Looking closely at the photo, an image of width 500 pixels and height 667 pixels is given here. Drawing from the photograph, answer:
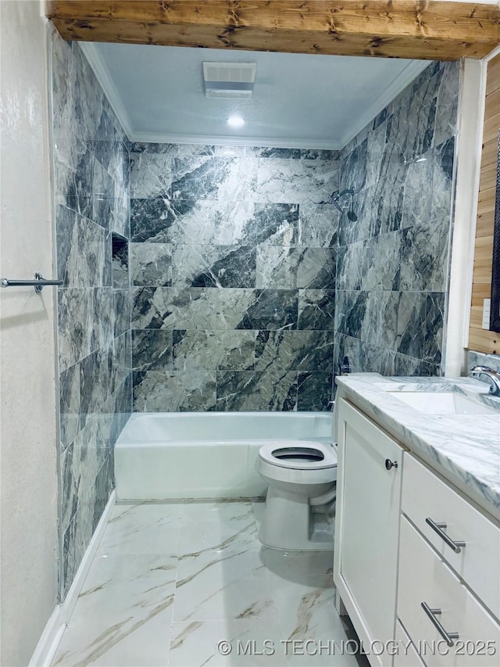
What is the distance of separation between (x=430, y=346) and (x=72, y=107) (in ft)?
6.30

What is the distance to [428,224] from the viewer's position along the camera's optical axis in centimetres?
221

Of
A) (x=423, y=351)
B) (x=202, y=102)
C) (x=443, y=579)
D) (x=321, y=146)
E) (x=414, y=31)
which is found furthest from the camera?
(x=321, y=146)

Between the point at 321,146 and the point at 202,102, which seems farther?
the point at 321,146

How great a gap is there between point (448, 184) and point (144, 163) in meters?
2.33

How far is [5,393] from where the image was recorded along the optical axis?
1.31 meters

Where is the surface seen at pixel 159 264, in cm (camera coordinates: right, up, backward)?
(-70, 53, -359)

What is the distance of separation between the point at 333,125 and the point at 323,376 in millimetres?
1905

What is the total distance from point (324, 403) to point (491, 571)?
3004mm

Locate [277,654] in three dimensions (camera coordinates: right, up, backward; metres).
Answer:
(0.10, -1.19, -1.72)

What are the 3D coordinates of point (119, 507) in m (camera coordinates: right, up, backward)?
(-0.81, -1.08, -2.87)

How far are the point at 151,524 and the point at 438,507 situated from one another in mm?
2021

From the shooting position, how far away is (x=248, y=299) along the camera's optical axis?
3.69 metres

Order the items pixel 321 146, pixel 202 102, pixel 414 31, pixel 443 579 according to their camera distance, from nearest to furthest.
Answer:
pixel 443 579
pixel 414 31
pixel 202 102
pixel 321 146

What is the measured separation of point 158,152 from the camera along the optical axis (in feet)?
11.6

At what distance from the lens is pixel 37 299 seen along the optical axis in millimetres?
1566

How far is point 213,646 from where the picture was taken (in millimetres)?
1753

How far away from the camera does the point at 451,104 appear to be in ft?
6.62

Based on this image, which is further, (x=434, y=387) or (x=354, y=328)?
(x=354, y=328)

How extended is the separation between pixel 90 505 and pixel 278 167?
272 centimetres

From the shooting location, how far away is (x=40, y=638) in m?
1.60

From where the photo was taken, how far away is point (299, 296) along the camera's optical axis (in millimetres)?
3730

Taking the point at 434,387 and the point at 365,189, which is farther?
the point at 365,189
